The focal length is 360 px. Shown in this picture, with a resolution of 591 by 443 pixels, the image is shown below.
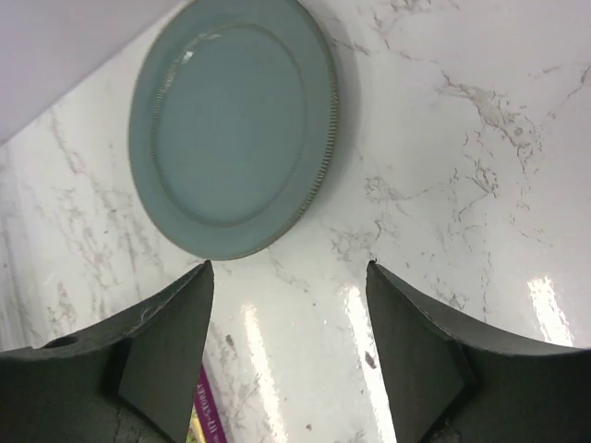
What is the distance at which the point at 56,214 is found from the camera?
45.9cm

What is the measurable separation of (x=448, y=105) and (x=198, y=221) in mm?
210

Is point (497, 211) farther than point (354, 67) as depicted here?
No

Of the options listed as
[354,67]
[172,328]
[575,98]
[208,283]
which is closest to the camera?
[172,328]

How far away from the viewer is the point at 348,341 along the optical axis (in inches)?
10.45

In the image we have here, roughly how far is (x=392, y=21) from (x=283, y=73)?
8.7cm

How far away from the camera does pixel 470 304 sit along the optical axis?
0.735 feet

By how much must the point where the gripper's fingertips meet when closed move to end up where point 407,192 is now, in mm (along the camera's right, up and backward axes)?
(78, 41, -92)

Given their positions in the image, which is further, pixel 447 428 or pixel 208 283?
pixel 208 283

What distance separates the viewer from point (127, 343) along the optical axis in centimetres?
7.3

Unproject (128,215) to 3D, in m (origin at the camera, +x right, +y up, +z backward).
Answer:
(-0.177, 0.007, -0.386)

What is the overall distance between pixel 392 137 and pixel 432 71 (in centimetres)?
4.7

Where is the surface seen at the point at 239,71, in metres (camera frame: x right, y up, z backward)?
(-0.045, 0.126, -0.300)

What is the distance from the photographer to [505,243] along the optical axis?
21.4 centimetres

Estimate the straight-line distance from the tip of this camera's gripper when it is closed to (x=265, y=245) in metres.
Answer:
0.125

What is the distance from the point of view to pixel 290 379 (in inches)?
11.49

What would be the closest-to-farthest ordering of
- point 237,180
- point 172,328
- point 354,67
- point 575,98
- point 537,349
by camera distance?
point 537,349
point 172,328
point 575,98
point 354,67
point 237,180

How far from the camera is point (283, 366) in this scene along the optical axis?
0.295 metres

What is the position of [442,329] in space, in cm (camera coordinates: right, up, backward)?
(3.3, -2.4, -8.0)

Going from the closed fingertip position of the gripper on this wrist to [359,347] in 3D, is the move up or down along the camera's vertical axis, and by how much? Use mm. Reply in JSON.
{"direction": "down", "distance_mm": 70}

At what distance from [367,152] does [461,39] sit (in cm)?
8.9

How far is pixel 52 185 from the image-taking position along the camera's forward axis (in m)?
0.462

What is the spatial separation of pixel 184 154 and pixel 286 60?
0.400ft

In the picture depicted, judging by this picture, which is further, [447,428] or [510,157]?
[510,157]

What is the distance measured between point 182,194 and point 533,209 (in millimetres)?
264

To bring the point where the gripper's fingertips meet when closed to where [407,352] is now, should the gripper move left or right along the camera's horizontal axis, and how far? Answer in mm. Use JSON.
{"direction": "right", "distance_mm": 32}

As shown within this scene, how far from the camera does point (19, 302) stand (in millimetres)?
515
